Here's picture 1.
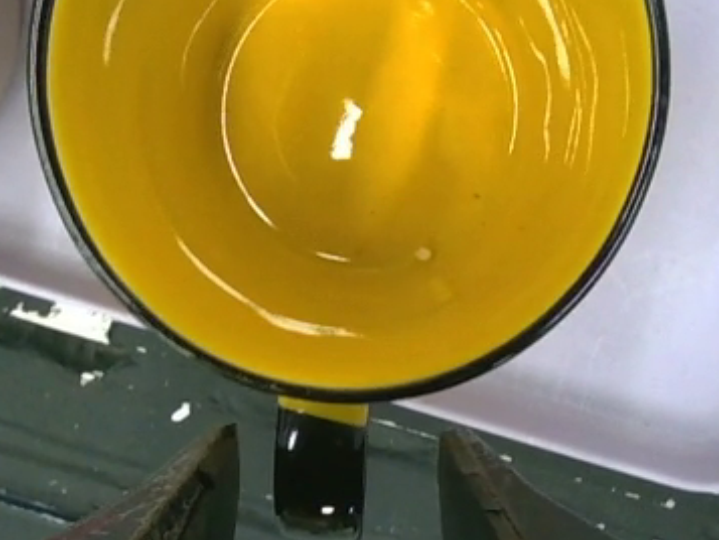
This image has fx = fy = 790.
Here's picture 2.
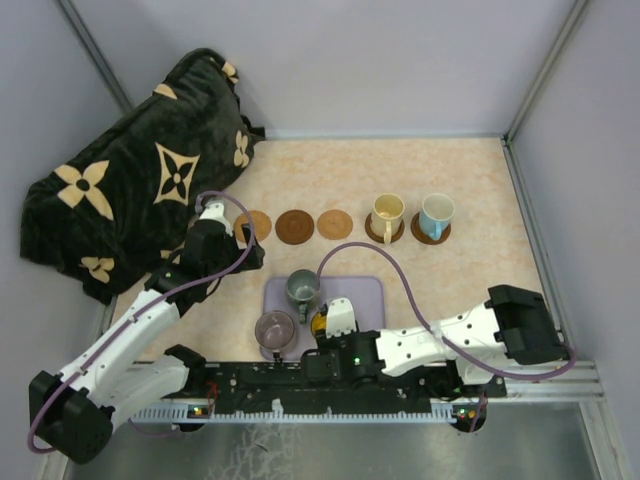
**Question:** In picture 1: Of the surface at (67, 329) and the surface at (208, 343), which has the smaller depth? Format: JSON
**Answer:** {"answer": "surface at (208, 343)"}

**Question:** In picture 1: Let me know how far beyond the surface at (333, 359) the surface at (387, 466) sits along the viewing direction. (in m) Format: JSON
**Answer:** {"answer_m": 0.084}

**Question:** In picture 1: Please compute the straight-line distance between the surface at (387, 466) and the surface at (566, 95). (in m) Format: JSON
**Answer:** {"answer_m": 0.118}

